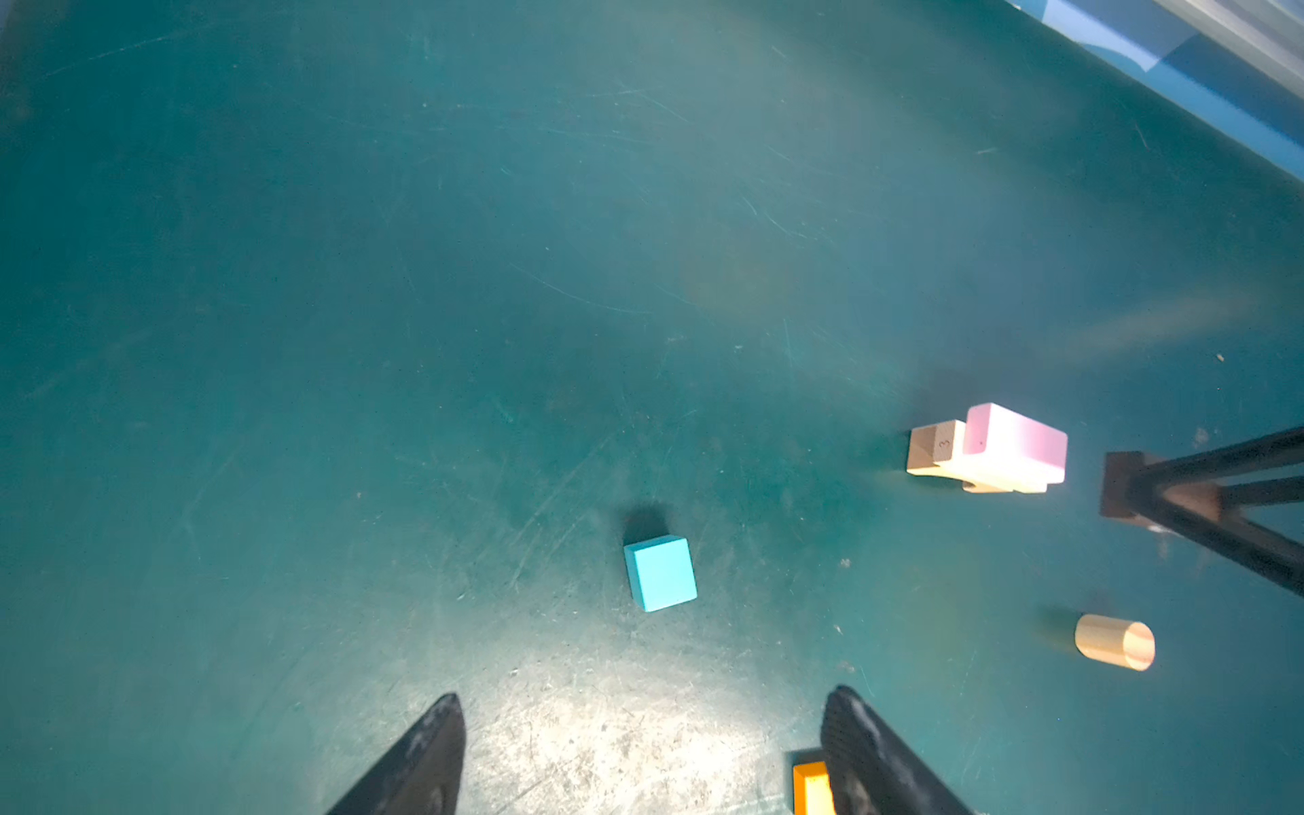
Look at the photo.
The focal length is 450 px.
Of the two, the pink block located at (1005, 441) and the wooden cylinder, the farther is the wooden cylinder.
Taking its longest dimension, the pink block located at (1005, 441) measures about 6.5 centimeters.
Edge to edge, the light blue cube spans 3.3 centimeters.
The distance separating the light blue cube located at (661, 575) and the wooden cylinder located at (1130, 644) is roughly 33.8 centimeters.
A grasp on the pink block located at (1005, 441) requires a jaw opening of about 3.3 centimeters.
